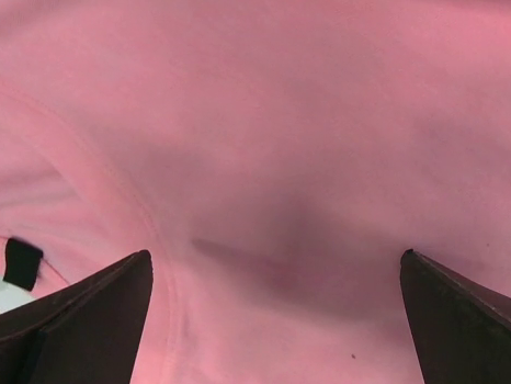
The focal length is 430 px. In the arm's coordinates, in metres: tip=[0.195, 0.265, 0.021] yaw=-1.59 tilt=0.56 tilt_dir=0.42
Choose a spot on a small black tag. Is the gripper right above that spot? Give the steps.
Small black tag: pixel (23, 258)
Spot straight below the gripper: (285, 245)
Error right in the picture ≈ -0.125 m
Error up in the picture ≈ -0.021 m
Picture right, in the arm's axes = (cos(yaw), sin(yaw)) = (cos(-1.59), sin(-1.59)) = (-0.019, -1.000)
Picture up, in the arm's axes = (-sin(yaw), cos(yaw)) = (1.000, -0.019)
Move = error right × picture right + error up × picture up = -0.125 × (-0.019, -1.000) + (-0.021) × (1.000, -0.019) = (-0.019, 0.125) m
Target = tip + move = (0.195, 0.265) + (-0.019, 0.125) = (0.176, 0.390) m
Distance to move = √((-0.019)² + 0.125²) = 0.126 m
Lined up (within 0.02 m)? 0.126 ≥ 0.02, so no
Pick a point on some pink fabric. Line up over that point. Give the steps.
Pink fabric: pixel (276, 115)
Spot straight below the gripper: (285, 245)
Error right in the picture ≈ -0.003 m
Error up in the picture ≈ 0.049 m
Picture right, in the arm's axes = (cos(yaw), sin(yaw)) = (cos(-1.59), sin(-1.59)) = (-0.019, -1.000)
Picture up, in the arm's axes = (-sin(yaw), cos(yaw)) = (1.000, -0.019)
Move = error right × picture right + error up × picture up = -0.003 × (-0.019, -1.000) + 0.049 × (1.000, -0.019) = (0.049, 0.002) m
Target = tip + move = (0.195, 0.265) + (0.049, 0.002) = (0.244, 0.267) m
Distance to move = √(0.049² + 0.002²) = 0.049 m
Already lined up (within 0.02 m)? 0.049 ≥ 0.02, so no
